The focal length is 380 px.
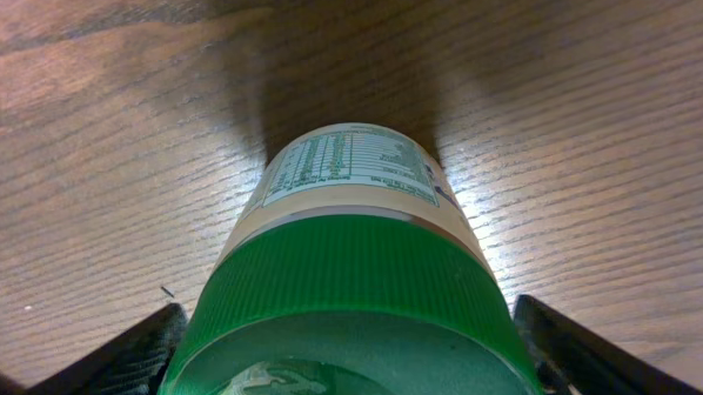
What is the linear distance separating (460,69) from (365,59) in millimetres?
29

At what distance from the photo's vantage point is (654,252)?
0.475 ft

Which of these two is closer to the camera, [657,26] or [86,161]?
[657,26]

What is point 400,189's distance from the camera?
3.29 inches

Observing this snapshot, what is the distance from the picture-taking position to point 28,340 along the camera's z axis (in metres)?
0.172

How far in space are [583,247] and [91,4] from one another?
0.601 ft

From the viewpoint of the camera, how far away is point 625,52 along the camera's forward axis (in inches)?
4.45

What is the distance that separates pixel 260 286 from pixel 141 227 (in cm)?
10.4

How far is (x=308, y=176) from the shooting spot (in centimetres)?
8.7

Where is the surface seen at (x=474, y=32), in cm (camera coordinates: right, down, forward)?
(3.6, -4.8, 11.1)

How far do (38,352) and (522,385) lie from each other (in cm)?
21.4

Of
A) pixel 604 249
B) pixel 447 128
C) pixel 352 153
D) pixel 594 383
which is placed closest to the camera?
pixel 594 383

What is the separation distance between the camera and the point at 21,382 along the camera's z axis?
18.6 cm

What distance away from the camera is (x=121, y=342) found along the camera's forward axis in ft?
0.234

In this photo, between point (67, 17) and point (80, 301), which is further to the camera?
point (80, 301)

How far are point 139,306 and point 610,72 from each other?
0.195m

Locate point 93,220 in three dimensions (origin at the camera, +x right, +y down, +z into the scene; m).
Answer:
(-0.098, 0.009, 0.142)

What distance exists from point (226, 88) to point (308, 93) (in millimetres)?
26

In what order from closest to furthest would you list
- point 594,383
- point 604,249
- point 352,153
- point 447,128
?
point 594,383 < point 352,153 < point 447,128 < point 604,249

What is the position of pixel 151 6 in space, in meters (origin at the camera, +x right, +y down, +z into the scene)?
(-0.058, -0.056, 0.108)

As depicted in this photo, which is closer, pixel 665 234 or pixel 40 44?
pixel 40 44

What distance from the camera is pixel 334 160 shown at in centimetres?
9.3

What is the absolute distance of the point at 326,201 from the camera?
77 mm
